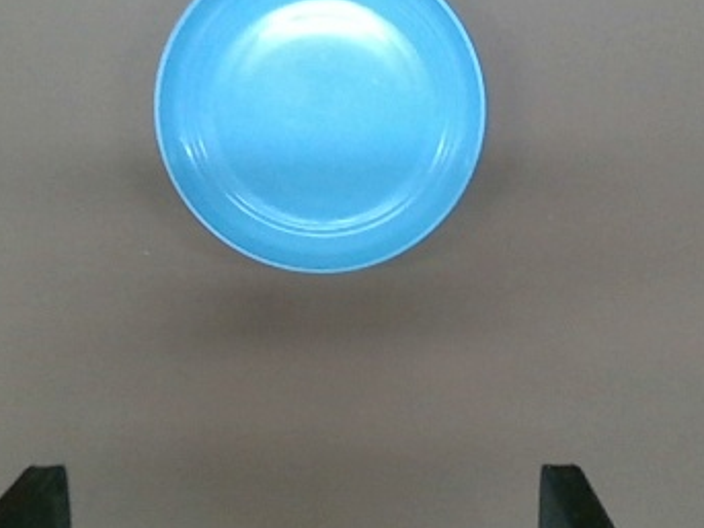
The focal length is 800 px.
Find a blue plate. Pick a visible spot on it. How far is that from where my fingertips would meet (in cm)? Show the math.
Where the fingertips would meet: at (307, 482), depth ≈ 16.4 cm
Blue plate: at (321, 85), depth ≈ 49.1 cm
Forward = object depth - fingertip depth = 49.1 - 16.4 = 32.7 cm
Right of the fingertips ≈ -1.2 cm
Down from the fingertips ≈ -12.1 cm
Distance = sqrt(forward^2 + right^2 + down^2) = sqrt(32.7^2 + (-1.2)^2 + (-12.1)^2) = 34.9 cm
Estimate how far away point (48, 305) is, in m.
0.521
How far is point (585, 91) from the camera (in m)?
0.499
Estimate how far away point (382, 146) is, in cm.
49.8
